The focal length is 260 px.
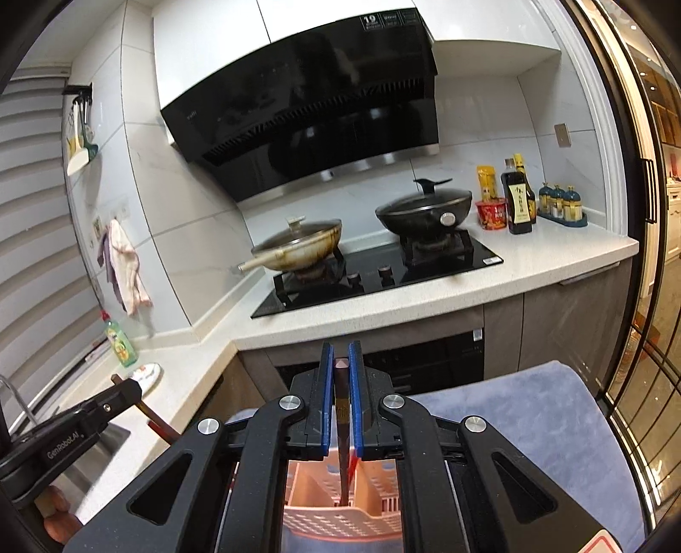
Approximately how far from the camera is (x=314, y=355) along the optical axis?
687mm

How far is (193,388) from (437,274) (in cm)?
68.1

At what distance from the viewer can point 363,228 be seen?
3.689 feet

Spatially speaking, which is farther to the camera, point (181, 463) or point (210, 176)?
point (210, 176)

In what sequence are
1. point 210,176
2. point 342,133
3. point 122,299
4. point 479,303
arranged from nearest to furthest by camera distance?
point 479,303
point 122,299
point 342,133
point 210,176

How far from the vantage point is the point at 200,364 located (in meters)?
0.597

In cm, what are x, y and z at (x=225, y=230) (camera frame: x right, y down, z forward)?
(-48.1, -23.0, 100.1)

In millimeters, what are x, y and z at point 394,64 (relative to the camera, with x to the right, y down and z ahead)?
(152, -647, 555)

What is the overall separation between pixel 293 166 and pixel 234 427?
102.9 centimetres

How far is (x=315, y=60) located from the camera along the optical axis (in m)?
0.549

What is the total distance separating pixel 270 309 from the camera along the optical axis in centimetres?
79.3

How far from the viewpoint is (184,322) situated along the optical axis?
0.713m

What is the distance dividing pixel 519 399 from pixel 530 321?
362 millimetres

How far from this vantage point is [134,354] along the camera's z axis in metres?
0.725

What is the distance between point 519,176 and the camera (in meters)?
0.688

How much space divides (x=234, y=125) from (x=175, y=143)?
258 millimetres

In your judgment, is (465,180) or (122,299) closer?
(122,299)

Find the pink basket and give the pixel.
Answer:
(341, 519)
